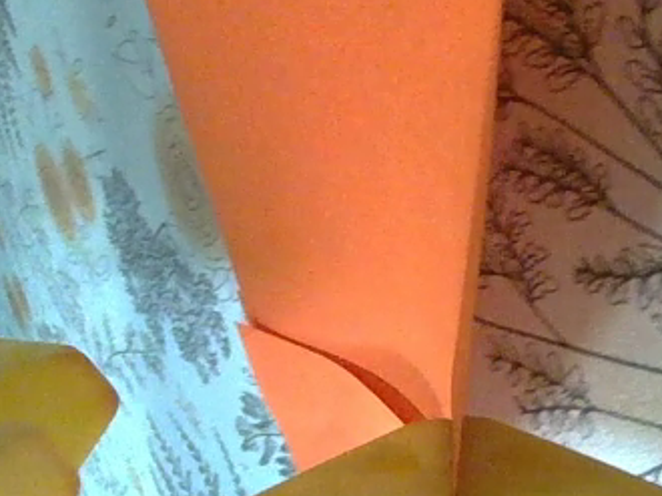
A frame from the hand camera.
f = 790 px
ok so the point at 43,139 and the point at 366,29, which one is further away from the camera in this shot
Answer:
point at 43,139
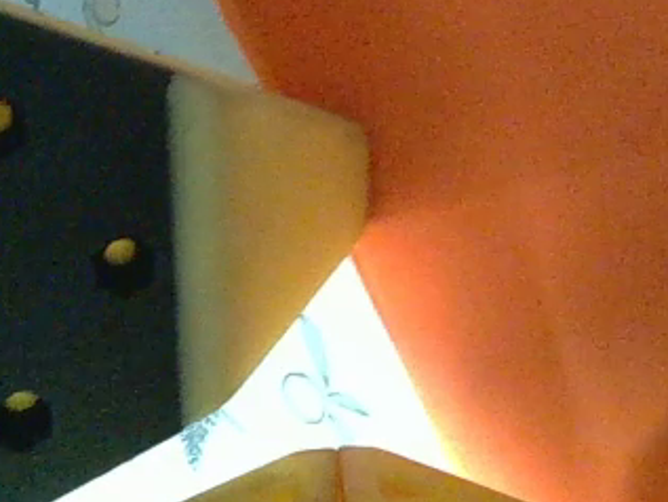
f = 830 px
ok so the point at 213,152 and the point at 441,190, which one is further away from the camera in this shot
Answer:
point at 441,190
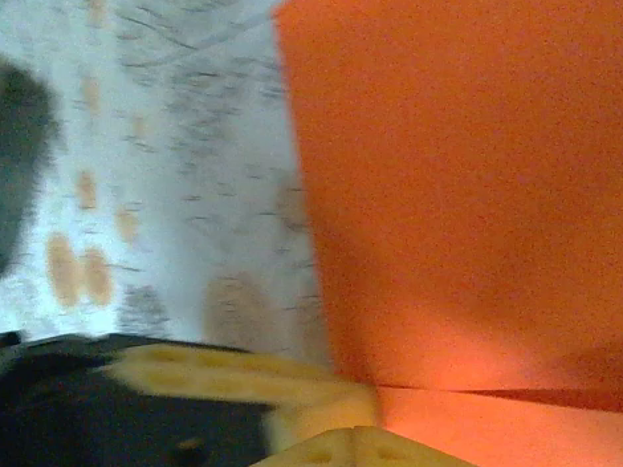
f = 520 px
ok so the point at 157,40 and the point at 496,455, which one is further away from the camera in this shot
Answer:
point at 157,40
